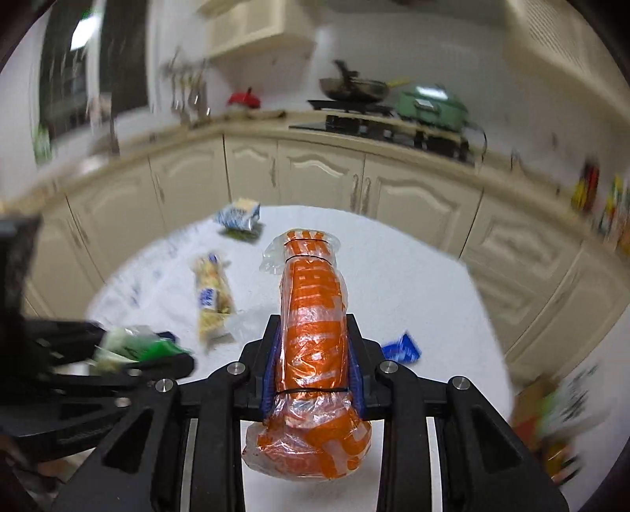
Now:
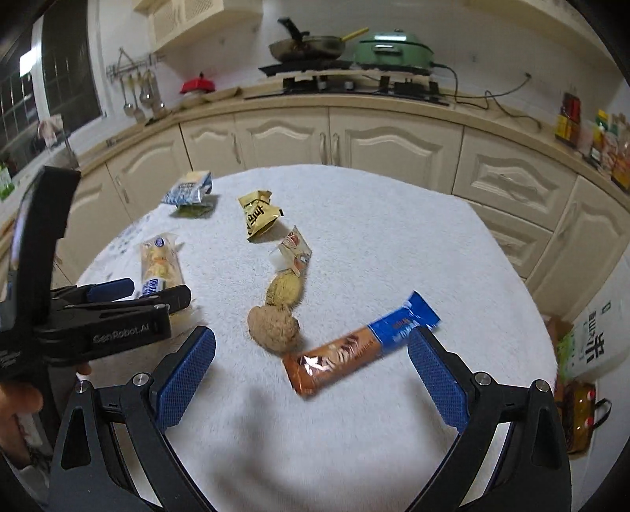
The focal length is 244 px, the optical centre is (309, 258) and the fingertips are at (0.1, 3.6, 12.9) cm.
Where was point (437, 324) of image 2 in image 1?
[416, 357]
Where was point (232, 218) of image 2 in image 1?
[275, 249]
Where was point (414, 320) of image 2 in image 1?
[401, 355]
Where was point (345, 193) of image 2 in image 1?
[370, 243]
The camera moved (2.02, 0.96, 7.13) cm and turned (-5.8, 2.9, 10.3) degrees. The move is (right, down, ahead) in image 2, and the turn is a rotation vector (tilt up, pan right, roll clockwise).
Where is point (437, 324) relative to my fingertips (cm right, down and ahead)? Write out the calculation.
In image 1: (416, 357)
Lens distortion: too large to triangulate
Depth by eye ≈ 14.9 cm
Right of the camera ≈ 8.9 cm
Down from the camera ≈ 4.6 cm
From the fingertips = (right, down, depth) - fingertips = (8.9, 4.6, 14.9) - (0.1, 3.6, 12.9) = (8.8, 1.0, 2.0) cm
Would the fingertips close on that exact spot? no
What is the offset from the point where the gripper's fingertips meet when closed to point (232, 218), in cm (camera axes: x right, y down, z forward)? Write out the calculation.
In image 1: (275, 249)
Lens distortion: too large to triangulate
Depth by eye ≈ 28.4 cm
Right of the camera ≈ -9.4 cm
Down from the camera ≈ -4.9 cm
From the fingertips = (right, down, depth) - fingertips = (-9.4, -4.9, 28.4) - (0.1, 3.6, 12.9) = (-9.5, -8.5, 15.5) cm
Would the fingertips close on that exact spot? no
